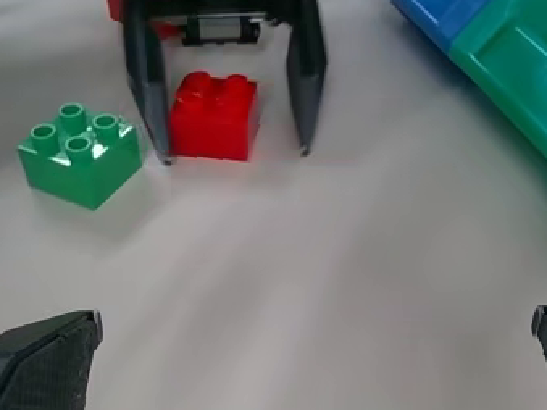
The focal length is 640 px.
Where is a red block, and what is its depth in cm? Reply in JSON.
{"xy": [212, 121], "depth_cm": 24.9}
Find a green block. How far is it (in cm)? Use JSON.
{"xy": [79, 157], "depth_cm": 22.7}
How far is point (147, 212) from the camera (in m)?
0.244
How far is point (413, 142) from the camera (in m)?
0.274
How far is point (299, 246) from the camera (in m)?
0.232
